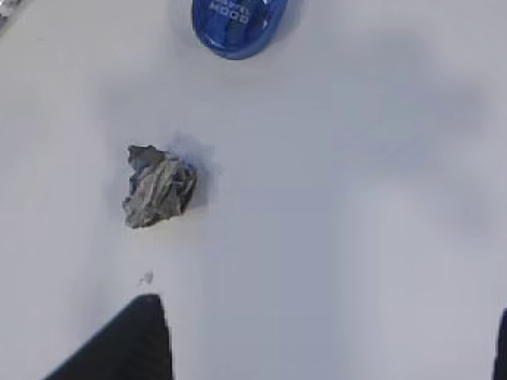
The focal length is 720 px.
lateral and vertical TCP move to the blue pencil sharpener (mm; count left and up as positive): [34, 7]
the blue pencil sharpener approach depth from the jaw tips (mm): 207
